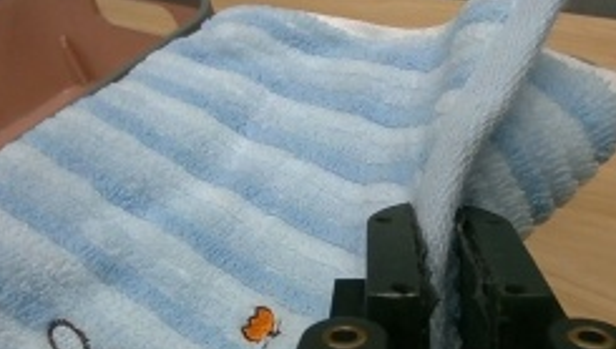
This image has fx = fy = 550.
Calculate the distance from the surface at [255, 164] to the surface at [516, 182]. Use cm. Roughly is fine.
Answer: 7
Kindly provide the distance between the towel seen at [232, 166] and the surface at [94, 161]. Use cm. Roughly is fine.
Answer: 4
Compute the norm of the vector from the surface at [406, 244] to the surface at [222, 13]. Use cm. Roughly is fine.
Answer: 15
distance from camera to the towel seen at [232, 166]? Use cm. Roughly is fine.
Answer: 16
